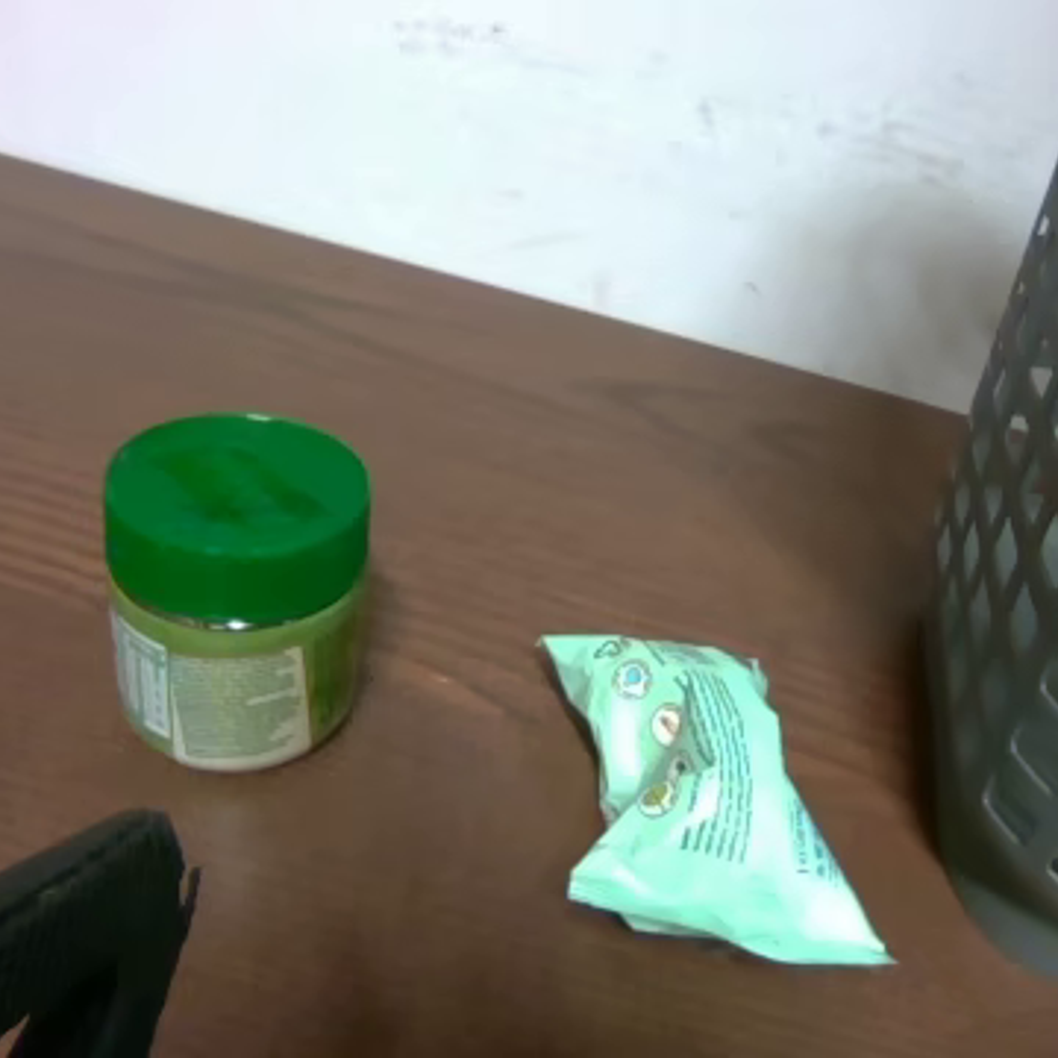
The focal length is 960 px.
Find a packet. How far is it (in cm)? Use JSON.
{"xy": [709, 865], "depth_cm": 24.0}
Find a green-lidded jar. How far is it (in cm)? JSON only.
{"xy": [239, 498], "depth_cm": 24.3}
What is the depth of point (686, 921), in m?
0.24
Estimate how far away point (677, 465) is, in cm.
48.0
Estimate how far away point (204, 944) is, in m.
0.23
